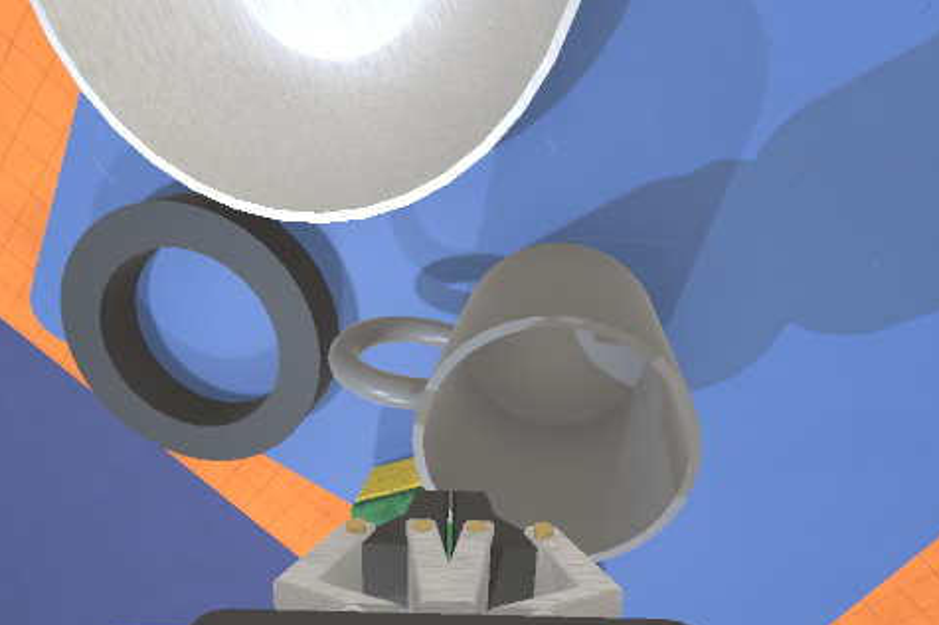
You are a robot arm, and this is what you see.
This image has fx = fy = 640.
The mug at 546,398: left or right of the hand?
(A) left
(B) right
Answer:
B
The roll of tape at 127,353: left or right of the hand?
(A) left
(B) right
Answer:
A
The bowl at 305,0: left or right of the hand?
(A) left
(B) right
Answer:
A
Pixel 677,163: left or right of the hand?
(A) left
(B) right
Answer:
B
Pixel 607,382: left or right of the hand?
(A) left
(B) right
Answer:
B
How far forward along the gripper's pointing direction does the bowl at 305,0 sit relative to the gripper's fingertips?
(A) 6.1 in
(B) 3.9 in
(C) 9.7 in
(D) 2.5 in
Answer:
B
